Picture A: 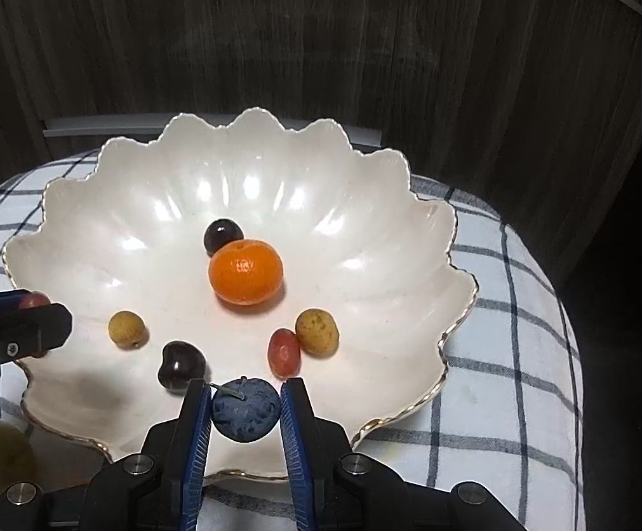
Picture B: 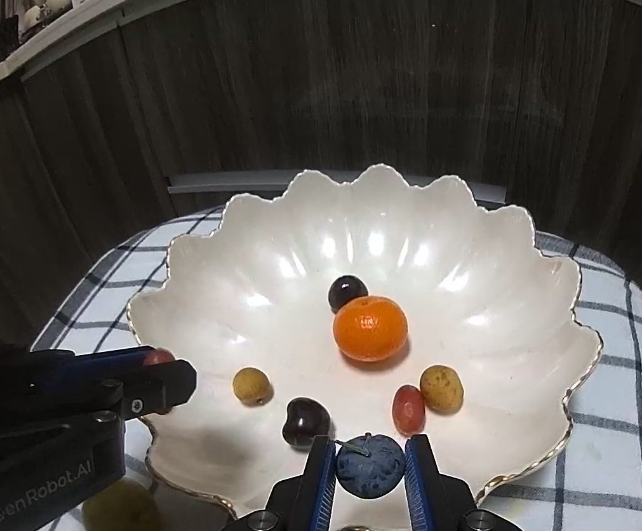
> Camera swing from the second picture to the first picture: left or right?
Right.
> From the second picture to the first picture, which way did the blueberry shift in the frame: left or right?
Left.
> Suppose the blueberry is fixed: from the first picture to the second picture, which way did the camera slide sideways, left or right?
Left.
